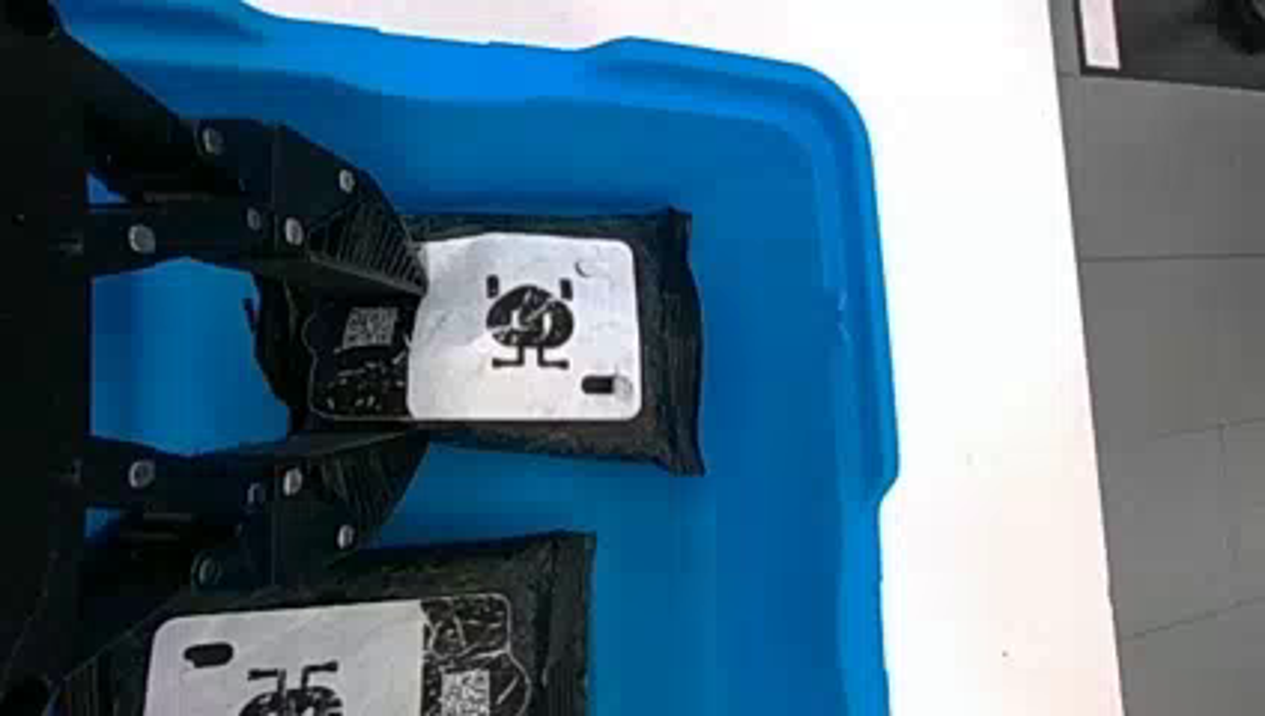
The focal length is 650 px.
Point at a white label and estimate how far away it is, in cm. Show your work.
Position in the image: (523, 353)
Endpoints: (525, 237), (525, 419)
Apparent span = 419 − 237 = 182 px
Actual span ≈ 5.5 cm
Depth = focal length × actual span / apparent span = 650 × 5.5 / 182 = 19.6 cm
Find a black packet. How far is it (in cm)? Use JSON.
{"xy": [499, 592], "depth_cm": 19.4}
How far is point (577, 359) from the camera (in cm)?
19.4
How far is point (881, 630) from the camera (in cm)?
18.3
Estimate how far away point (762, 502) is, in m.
0.210
